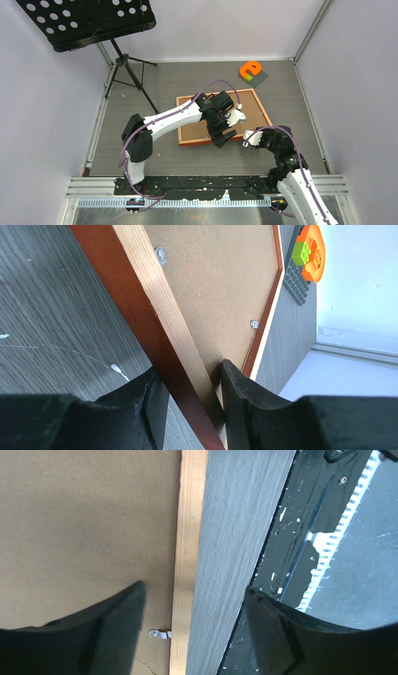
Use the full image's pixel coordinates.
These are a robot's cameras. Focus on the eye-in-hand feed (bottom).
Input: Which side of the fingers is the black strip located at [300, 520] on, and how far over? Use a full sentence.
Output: The lateral move that lines the hand up with the black strip located at [300, 520] is 14.5 cm right.
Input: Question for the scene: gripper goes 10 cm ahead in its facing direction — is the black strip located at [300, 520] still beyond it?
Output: Yes.
